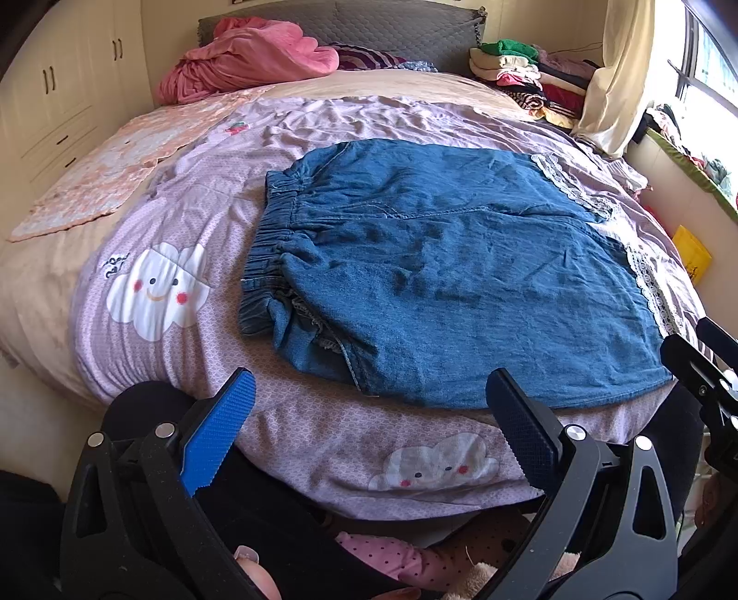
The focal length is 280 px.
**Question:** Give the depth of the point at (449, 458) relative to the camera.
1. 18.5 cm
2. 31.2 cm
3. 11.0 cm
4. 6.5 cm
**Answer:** 1

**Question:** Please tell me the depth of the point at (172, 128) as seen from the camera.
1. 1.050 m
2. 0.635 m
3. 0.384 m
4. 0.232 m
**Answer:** 2

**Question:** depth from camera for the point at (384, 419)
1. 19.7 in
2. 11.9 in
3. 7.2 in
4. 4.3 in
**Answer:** 3

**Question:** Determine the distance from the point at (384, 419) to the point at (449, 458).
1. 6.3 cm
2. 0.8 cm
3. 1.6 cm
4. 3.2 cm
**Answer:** 1

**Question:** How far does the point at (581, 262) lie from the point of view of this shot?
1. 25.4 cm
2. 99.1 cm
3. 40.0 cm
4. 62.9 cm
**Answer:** 1

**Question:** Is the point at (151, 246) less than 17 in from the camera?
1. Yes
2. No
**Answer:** 1

